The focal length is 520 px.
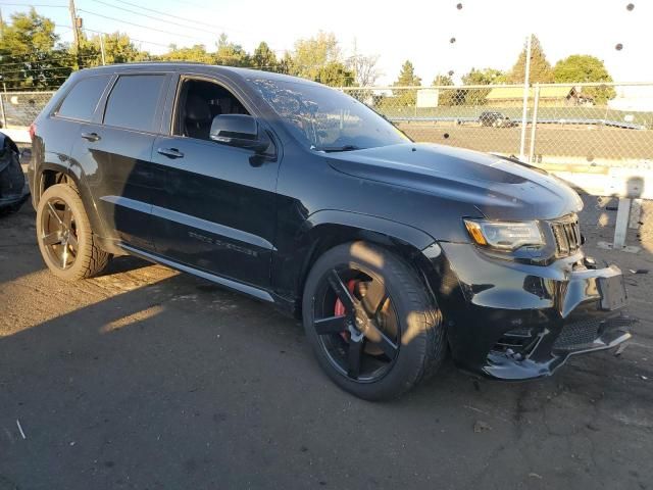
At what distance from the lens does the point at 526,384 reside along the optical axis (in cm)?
325

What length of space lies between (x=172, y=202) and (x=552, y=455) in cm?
285

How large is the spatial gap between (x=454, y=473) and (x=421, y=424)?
39 cm

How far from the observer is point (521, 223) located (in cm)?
264

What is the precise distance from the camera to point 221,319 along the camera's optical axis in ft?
13.3

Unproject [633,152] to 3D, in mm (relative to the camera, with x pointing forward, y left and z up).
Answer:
(14141, -8277, 2493)

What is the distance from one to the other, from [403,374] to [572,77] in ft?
259

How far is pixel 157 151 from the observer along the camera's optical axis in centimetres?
384

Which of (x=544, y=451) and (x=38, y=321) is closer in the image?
(x=544, y=451)

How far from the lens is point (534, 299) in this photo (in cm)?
255

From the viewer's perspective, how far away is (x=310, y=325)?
10.5ft

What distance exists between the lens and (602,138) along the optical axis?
13.7m

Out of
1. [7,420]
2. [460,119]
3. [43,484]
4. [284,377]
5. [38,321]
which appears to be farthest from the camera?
[460,119]

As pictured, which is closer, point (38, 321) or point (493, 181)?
point (493, 181)

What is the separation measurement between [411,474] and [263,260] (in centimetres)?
154

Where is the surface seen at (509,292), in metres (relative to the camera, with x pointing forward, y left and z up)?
(2.54, -0.89, -0.23)

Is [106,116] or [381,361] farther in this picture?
[106,116]

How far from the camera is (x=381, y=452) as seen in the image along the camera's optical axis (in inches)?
101

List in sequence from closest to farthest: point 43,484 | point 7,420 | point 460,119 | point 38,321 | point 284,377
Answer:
point 43,484 → point 7,420 → point 284,377 → point 38,321 → point 460,119

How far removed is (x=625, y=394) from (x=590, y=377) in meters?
0.23

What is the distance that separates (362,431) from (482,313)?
87 cm

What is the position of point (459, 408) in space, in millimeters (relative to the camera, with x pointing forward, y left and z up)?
(2961, -753, -926)

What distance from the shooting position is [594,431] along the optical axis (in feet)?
9.05
